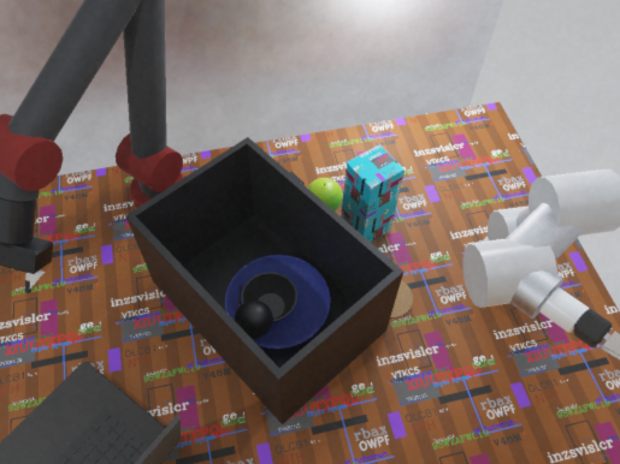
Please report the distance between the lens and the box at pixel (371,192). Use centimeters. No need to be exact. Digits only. 107
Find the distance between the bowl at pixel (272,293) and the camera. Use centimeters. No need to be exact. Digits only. 114
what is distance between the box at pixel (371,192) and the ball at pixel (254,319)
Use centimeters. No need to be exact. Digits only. 30
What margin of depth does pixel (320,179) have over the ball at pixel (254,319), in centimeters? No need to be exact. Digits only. 23
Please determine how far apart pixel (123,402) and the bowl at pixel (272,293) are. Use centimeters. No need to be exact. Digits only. 33
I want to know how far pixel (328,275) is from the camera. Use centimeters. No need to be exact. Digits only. 115
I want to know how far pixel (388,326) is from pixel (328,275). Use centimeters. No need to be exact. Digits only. 15
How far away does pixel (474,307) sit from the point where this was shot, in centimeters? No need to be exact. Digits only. 115
